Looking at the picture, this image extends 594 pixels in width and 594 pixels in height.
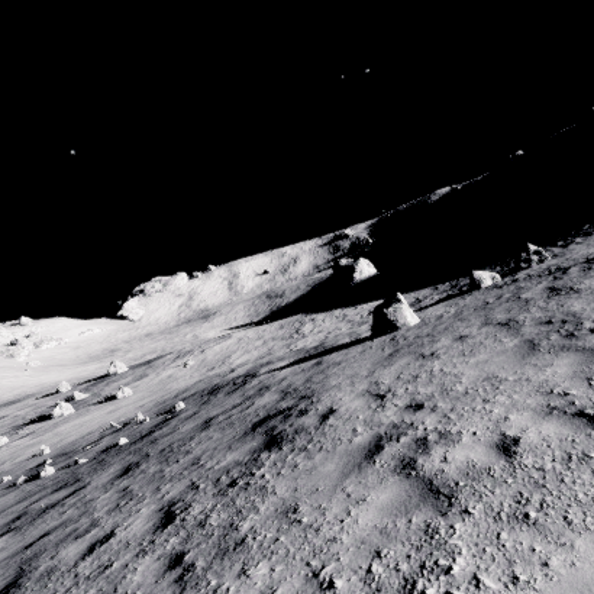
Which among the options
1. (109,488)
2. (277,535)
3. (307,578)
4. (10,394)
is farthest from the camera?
(10,394)

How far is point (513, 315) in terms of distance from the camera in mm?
11364

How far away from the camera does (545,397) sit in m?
6.33

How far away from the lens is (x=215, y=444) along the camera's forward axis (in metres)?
10.2

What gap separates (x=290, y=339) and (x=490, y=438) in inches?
1054

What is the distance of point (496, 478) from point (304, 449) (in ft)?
11.4

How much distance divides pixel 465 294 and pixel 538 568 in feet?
57.5

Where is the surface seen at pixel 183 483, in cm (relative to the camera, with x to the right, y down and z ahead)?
(-188, 315, 834)

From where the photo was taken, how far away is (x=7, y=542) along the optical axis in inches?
351

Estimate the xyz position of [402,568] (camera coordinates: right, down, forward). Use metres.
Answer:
(0.93, 2.34, 4.12)

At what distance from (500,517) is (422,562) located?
84cm

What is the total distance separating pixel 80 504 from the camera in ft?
31.2

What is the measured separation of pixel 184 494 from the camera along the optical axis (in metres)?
7.78

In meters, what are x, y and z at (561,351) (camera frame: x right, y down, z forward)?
(4.65, 0.95, 7.81)

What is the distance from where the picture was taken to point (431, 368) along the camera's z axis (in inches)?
377

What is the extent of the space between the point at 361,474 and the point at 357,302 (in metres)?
33.5

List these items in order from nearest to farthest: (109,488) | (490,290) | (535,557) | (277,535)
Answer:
(535,557)
(277,535)
(109,488)
(490,290)

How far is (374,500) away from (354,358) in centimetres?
862

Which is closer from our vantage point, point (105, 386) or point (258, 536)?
point (258, 536)

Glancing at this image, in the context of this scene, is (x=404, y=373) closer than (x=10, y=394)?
Yes

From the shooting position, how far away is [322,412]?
369 inches

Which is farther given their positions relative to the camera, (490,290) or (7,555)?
(490,290)

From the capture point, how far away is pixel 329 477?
6368 mm
